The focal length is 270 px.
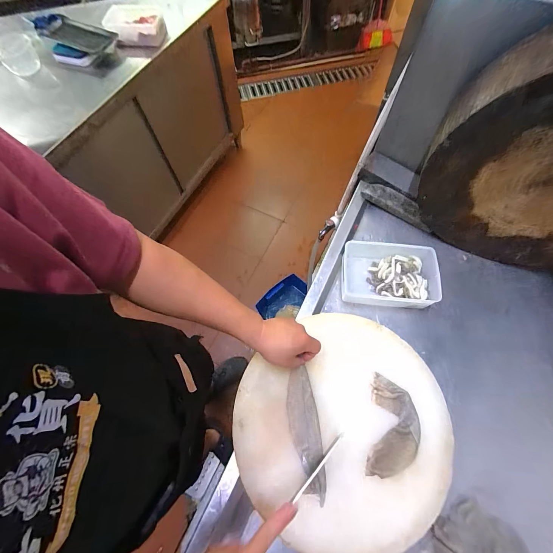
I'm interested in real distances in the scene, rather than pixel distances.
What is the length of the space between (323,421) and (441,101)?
769 millimetres

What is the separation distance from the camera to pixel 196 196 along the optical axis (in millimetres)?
1702

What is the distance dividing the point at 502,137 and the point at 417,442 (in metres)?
0.529

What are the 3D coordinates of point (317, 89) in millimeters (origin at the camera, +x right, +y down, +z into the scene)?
(346, -1587, 2275)

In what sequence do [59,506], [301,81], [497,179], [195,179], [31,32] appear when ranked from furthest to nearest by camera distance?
[301,81]
[195,179]
[31,32]
[497,179]
[59,506]

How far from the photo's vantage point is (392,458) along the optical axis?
46.1 centimetres

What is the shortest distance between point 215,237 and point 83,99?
0.859 meters

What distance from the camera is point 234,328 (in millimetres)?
431

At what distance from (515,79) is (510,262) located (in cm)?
41.9

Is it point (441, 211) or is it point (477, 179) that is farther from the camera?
point (441, 211)

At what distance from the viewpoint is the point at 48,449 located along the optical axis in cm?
20.7

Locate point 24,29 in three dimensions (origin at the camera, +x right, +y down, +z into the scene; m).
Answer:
(-1.023, -1.000, 1.084)

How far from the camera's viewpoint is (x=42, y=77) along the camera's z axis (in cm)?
101.1

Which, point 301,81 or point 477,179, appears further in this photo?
point 301,81

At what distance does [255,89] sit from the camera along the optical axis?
2.284m

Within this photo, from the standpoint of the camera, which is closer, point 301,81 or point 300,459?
point 300,459

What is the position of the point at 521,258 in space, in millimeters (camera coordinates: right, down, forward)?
(566, -41, 619)

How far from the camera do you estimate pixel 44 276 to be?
0.704 ft

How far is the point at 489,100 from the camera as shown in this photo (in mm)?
400

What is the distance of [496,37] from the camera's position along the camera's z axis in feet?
1.601

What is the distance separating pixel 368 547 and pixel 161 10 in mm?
1872

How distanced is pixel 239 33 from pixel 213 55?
47.22 inches

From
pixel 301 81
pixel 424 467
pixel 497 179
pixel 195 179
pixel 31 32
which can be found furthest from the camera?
pixel 301 81
